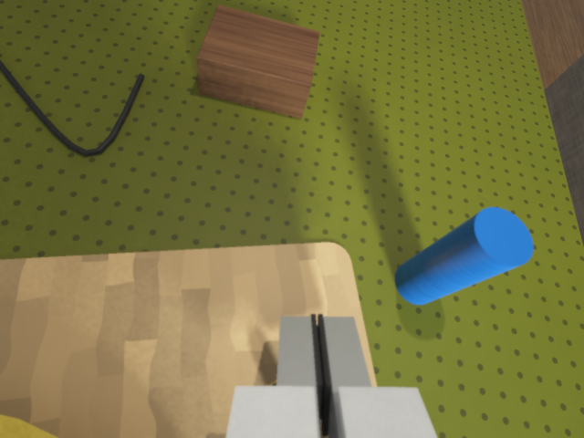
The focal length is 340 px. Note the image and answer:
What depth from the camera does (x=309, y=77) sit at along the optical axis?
18.6cm

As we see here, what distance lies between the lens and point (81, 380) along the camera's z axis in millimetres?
129

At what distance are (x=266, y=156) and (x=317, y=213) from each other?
4.3 cm

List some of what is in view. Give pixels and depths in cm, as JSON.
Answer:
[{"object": "cylinder", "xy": [465, 256], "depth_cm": 12.2}, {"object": "block", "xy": [257, 61], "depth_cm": 18.4}]

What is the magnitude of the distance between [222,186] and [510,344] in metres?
0.164

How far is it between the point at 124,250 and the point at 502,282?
191 mm

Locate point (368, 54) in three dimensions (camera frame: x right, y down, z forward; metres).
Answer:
(0.055, -0.118, 0.244)

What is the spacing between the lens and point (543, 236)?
7.88 inches

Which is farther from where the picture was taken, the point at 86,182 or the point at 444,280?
the point at 86,182

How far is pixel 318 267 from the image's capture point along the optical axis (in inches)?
6.50

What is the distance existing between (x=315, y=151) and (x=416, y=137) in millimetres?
70

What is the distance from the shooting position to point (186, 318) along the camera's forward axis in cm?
14.5

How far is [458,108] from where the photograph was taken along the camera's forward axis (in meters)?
0.236

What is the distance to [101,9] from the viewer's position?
21.6cm

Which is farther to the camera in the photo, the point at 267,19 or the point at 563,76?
the point at 563,76

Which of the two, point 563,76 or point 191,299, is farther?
point 563,76

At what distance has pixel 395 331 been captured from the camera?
16.0 centimetres

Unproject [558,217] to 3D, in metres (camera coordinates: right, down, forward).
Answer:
(0.164, -0.001, 0.209)
